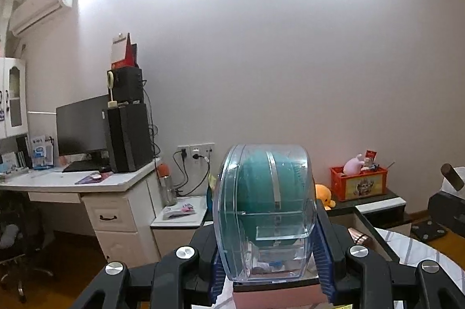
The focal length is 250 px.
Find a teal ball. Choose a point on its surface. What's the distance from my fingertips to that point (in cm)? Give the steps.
Where the fingertips would meet: at (268, 206), depth ~ 13.1 cm
Teal ball: at (267, 206), depth ~ 7.9 cm
Ahead = object depth - fingertip depth = 7.9 - 13.1 = -5.2 cm
Right of the fingertips ~ 0.0 cm
Down from the fingertips ~ -1.3 cm
Straight-line distance = sqrt(ahead**2 + right**2 + down**2) = sqrt((-5.2)**2 + 0.0**2 + (-1.3)**2) = 5.4 cm
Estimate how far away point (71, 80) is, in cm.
136.4
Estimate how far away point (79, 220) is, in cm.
156.9
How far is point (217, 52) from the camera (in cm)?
142.1
